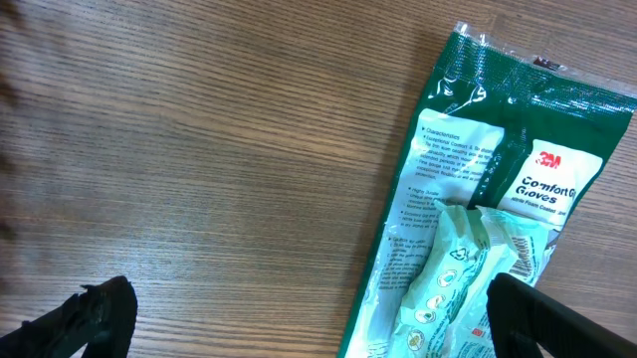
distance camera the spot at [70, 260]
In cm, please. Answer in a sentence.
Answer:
The spot at [70, 260] sits about 18.5 centimeters away.
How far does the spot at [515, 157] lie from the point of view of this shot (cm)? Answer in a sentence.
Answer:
The camera is 18.8 centimeters from the spot at [515, 157].
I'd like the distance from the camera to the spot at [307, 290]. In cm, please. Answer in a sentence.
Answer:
The camera is 21.4 centimeters from the spot at [307, 290].
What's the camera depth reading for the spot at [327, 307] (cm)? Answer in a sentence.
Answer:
That's 22.1 centimeters.
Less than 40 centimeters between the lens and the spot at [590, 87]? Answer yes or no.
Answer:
yes
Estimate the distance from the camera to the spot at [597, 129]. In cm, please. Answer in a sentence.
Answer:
The spot at [597, 129] sits about 19.2 centimeters away.
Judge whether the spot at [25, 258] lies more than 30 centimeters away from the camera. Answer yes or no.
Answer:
no
